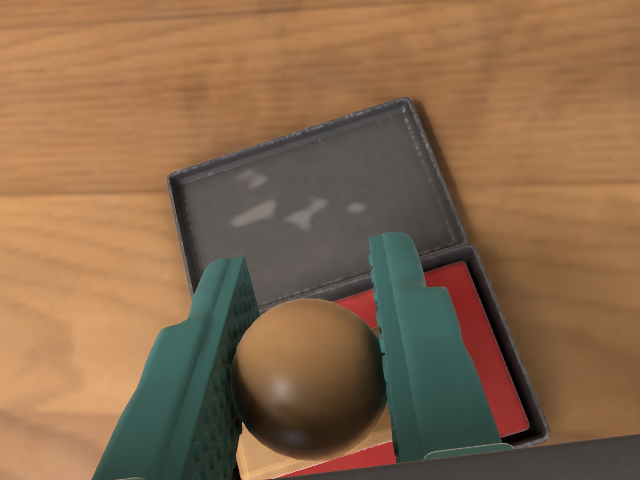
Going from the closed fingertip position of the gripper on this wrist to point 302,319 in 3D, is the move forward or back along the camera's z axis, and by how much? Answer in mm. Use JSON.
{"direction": "back", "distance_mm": 41}

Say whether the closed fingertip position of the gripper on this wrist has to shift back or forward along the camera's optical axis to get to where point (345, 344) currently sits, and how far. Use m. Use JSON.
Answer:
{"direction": "back", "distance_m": 0.043}

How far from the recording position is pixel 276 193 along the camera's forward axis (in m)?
0.251

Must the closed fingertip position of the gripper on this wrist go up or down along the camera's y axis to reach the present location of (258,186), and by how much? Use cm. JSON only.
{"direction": "up", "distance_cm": 3.3}

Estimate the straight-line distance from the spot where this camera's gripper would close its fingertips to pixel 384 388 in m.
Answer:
0.046

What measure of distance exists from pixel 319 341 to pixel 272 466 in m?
0.066

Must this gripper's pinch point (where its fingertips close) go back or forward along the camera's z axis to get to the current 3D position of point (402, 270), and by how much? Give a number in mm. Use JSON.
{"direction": "back", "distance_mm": 25}

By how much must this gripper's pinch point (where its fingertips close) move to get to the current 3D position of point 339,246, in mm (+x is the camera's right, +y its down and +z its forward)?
(10, -7, 87)

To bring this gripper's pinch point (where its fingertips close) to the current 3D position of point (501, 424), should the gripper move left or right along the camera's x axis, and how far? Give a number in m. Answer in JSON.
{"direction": "right", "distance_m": 0.062}

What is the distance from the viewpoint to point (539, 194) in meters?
0.238

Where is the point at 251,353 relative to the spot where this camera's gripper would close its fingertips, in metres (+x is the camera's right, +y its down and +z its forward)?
(-0.011, 0.011, -0.041)

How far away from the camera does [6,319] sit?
253 mm

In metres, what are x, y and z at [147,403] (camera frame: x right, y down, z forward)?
(-0.029, 0.028, 0.101)

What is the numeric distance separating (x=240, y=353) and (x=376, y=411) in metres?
0.028

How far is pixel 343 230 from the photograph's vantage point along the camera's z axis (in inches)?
9.50

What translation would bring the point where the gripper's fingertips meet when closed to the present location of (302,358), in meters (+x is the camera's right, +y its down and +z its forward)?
(-0.001, 0.011, -0.047)

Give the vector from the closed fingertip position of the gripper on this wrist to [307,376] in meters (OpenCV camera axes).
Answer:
(0.000, 0.014, -0.048)

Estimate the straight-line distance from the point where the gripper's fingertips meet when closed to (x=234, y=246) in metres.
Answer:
0.100

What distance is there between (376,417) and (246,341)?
0.029m

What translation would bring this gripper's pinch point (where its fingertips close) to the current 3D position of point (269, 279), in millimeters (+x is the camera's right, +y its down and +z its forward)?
(-19, 6, 87)
